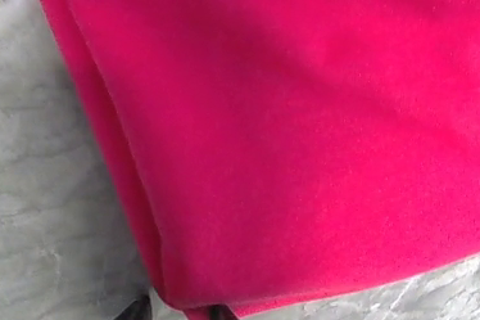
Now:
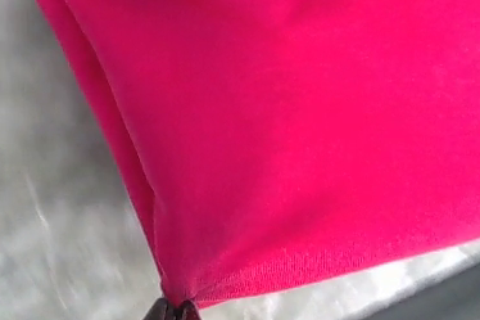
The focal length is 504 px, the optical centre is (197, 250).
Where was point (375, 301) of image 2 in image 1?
out of view
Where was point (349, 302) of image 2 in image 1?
out of view
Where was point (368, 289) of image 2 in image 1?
out of view
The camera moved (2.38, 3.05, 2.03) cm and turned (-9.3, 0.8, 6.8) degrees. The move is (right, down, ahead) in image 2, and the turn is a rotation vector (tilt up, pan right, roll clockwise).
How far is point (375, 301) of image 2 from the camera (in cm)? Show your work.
Same point in image 1: out of view, so can't triangulate
Estimated depth ≈ 31.7 cm
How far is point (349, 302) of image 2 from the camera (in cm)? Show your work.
Same point in image 1: out of view, so can't triangulate
Estimated depth ≈ 30.1 cm
